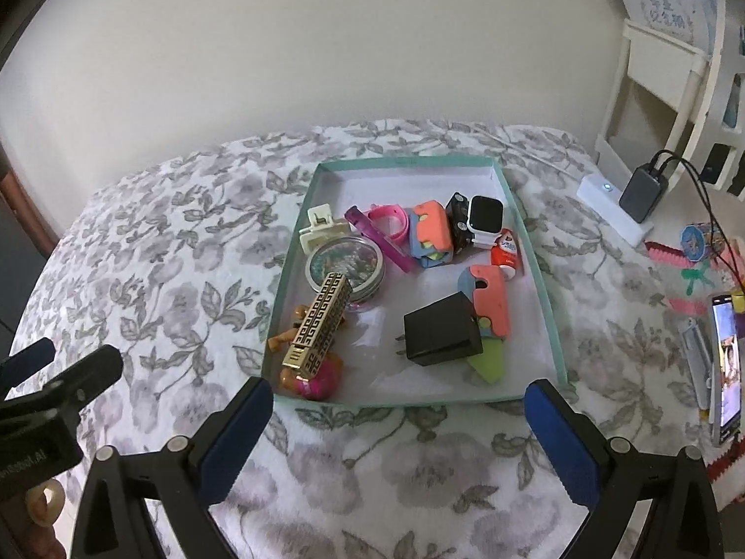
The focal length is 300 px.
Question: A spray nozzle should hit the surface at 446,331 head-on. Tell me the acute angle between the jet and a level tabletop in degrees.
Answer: 57

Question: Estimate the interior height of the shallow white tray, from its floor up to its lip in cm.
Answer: 2.2

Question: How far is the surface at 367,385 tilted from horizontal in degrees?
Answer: 1

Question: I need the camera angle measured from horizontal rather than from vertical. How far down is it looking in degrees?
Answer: 53

